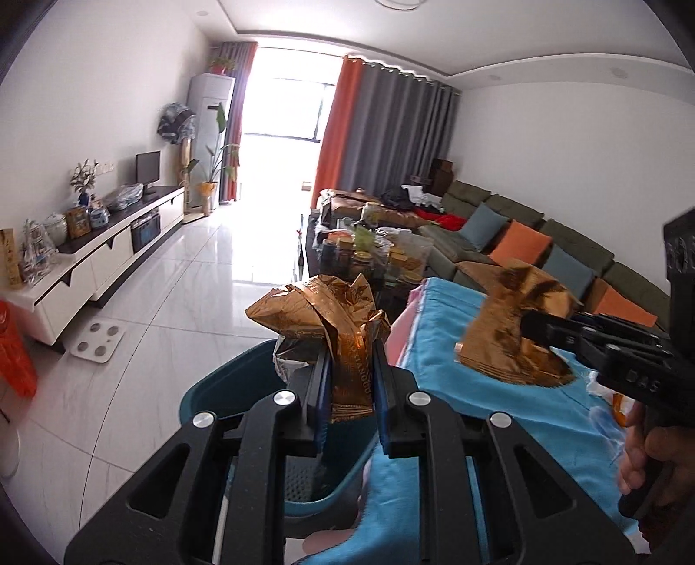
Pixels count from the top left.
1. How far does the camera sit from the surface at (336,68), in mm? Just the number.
2793
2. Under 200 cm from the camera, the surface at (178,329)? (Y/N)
Y
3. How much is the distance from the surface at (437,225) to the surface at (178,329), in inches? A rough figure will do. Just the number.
89
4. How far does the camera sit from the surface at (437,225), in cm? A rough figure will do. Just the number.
241
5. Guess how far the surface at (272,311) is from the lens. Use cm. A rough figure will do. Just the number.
13
